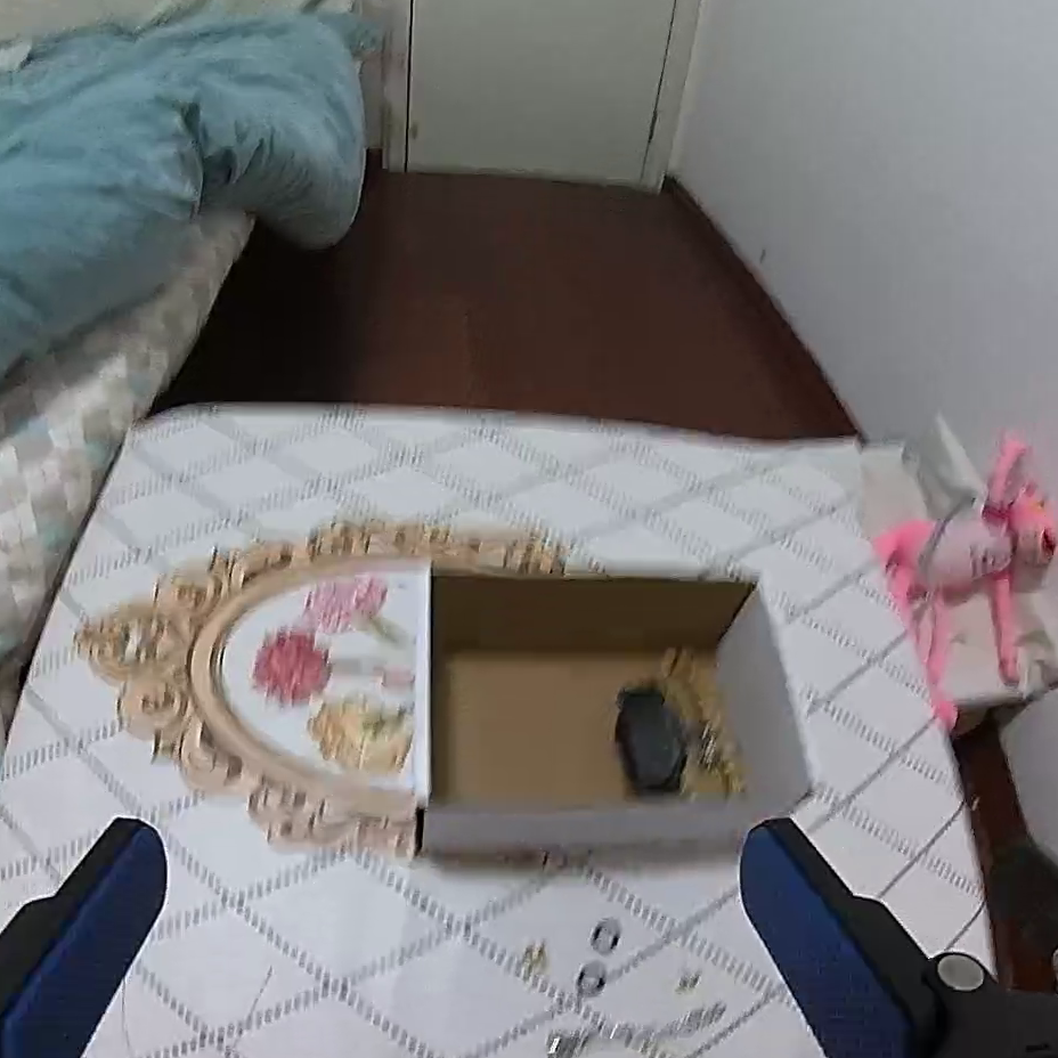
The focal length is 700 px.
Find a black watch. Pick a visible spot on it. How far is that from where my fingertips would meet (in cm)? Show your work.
Where the fingertips would meet: at (448, 801), depth ≈ 13.1 cm
Black watch: at (651, 737), depth ≈ 30.8 cm
Forward = object depth - fingertip depth = 30.8 - 13.1 = 17.7 cm
Right of the fingertips ≈ 9.2 cm
Down from the fingertips ≈ 1.9 cm
Total distance = √(forward² + right² + down²) = √(17.7² + 9.2² + 1.9²) = 20.0 cm
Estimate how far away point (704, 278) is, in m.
1.632
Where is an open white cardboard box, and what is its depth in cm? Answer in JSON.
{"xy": [780, 694], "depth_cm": 31.7}
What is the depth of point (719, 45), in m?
1.395
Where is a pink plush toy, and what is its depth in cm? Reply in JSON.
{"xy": [974, 563], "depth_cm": 72.3}
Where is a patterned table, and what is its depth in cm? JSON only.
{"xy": [330, 997], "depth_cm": 28.2}
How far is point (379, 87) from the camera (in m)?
1.713
